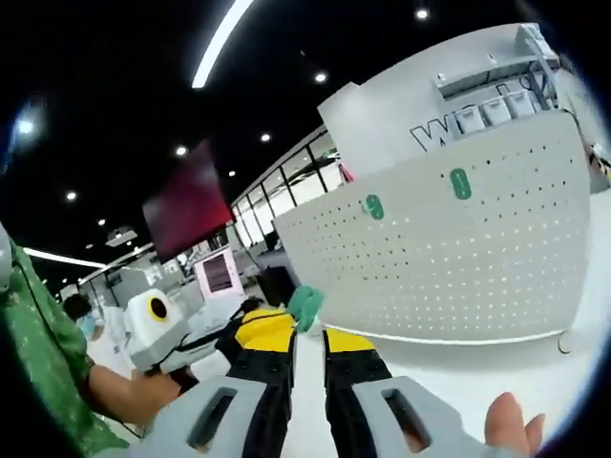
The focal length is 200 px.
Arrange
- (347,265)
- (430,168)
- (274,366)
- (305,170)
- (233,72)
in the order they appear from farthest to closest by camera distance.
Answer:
(305,170) > (233,72) > (347,265) > (430,168) > (274,366)

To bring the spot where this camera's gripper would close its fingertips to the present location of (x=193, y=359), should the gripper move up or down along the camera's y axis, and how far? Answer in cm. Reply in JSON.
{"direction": "down", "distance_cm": 4.7}

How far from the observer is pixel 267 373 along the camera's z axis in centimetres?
6.2

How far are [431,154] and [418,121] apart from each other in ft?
8.170

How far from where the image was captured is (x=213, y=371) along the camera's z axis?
120 millimetres

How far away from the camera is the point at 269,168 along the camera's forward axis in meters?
4.878

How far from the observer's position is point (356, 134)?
98.41 inches

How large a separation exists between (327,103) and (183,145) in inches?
90.46

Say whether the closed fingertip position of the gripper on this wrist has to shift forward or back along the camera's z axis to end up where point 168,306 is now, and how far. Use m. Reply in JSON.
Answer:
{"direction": "forward", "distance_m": 0.038}

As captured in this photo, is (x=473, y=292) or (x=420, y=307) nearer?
(x=473, y=292)

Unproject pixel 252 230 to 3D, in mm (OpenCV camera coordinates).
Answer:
(-1645, -168, 5740)

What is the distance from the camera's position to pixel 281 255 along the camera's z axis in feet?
8.835

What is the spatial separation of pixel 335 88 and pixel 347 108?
491 millimetres

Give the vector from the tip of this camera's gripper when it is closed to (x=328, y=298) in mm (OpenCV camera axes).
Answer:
(43, 112, 398)

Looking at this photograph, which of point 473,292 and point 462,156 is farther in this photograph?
point 473,292

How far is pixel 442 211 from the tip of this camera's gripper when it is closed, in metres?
0.241

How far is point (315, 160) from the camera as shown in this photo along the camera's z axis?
4001mm

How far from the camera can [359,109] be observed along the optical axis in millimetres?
2330

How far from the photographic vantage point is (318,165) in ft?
13.172

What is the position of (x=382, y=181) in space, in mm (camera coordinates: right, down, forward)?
(119, -88, 305)

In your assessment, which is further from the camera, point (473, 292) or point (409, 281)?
point (409, 281)

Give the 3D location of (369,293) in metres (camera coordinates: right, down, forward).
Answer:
(0.134, 0.125, 0.416)

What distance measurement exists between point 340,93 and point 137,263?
6144 millimetres

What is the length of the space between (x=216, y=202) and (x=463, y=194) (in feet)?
2.337

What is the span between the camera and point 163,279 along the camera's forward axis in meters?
4.308

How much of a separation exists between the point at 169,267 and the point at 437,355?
5900 millimetres

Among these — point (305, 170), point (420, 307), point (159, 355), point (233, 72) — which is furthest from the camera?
point (305, 170)
